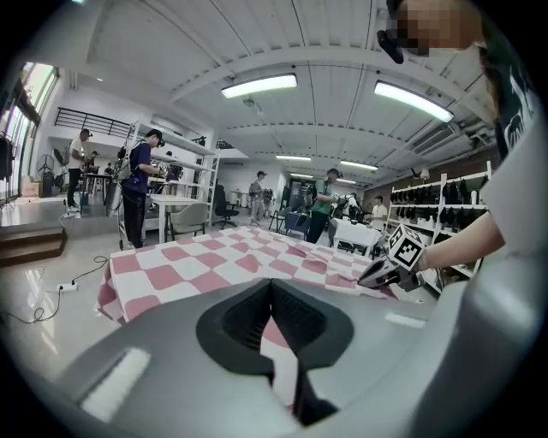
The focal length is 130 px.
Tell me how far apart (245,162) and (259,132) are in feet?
7.045

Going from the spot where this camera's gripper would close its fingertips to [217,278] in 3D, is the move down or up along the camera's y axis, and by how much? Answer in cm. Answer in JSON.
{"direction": "down", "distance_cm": 9.0}

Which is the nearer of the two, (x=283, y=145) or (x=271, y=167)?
(x=283, y=145)

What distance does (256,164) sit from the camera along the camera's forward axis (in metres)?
5.214

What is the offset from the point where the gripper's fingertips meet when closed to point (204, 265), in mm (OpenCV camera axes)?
(-181, 76, 195)

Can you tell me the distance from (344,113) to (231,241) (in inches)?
121.79

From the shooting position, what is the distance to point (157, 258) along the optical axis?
0.268 metres

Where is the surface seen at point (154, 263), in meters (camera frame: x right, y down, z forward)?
(-0.290, 0.117, 0.249)

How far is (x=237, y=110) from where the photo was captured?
2.520m

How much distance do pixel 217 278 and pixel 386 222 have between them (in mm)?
4727

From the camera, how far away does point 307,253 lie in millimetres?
509

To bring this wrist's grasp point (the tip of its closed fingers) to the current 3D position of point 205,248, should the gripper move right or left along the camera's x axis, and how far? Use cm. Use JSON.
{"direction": "left", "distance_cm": 22.5}

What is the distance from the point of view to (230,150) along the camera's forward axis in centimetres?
512.1

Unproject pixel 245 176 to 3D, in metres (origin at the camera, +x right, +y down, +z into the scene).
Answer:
(-1.062, -1.700, 5.313)

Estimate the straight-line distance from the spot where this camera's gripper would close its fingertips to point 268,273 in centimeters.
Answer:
24.5

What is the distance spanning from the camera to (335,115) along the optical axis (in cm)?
210.7

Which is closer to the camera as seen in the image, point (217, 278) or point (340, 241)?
point (217, 278)

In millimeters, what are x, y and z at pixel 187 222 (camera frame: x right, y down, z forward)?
(-934, 73, 1306)

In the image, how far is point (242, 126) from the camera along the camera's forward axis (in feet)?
10.691

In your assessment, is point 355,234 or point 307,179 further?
point 307,179

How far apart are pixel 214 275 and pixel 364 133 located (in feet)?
12.381

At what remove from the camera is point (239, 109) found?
97.86 inches

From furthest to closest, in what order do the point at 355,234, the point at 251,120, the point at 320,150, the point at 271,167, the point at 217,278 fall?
1. the point at 271,167
2. the point at 320,150
3. the point at 251,120
4. the point at 355,234
5. the point at 217,278

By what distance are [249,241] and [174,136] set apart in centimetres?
263.4

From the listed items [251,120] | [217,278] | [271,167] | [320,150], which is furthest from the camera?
[271,167]

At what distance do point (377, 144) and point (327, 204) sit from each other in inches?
104.19

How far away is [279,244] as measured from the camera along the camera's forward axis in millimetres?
583
